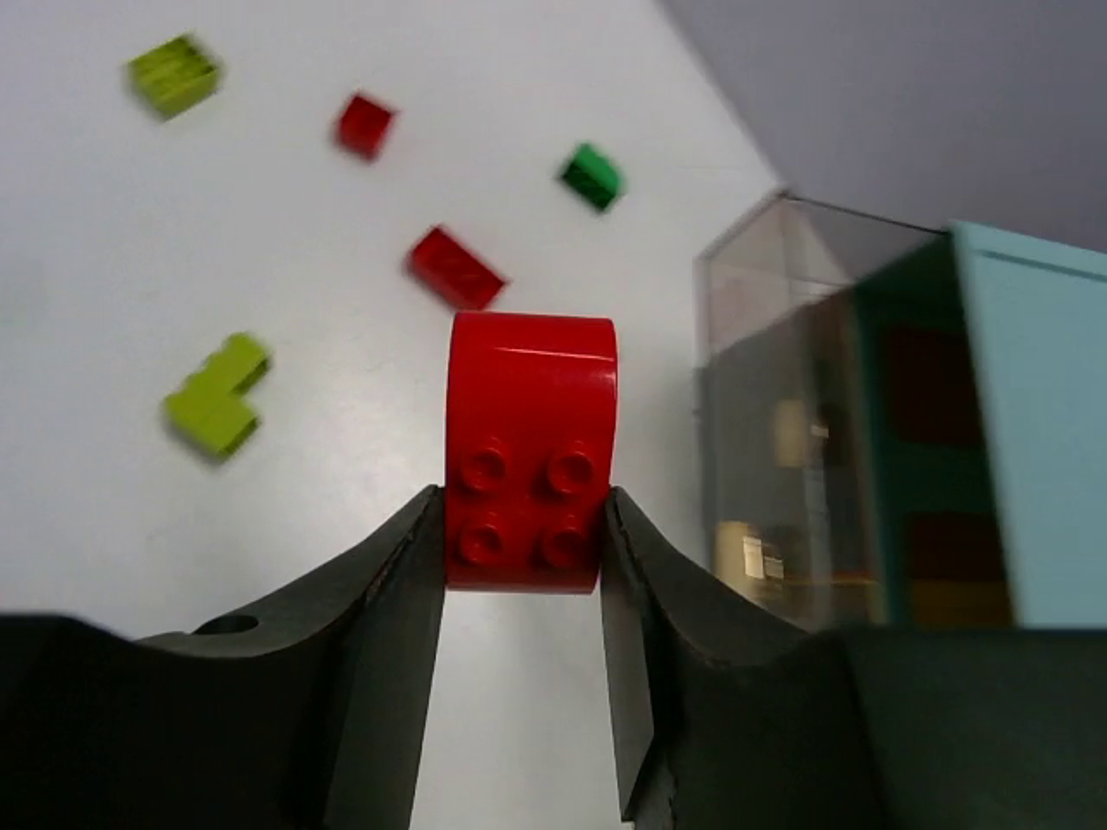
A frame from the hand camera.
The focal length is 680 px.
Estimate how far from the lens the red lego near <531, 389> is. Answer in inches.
5.1
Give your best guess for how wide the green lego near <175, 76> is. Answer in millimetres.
48
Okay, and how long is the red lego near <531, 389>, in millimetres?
57
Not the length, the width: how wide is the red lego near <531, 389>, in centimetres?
3.2
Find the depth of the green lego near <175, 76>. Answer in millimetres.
423
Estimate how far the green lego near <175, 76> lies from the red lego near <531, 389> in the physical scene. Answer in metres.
0.433
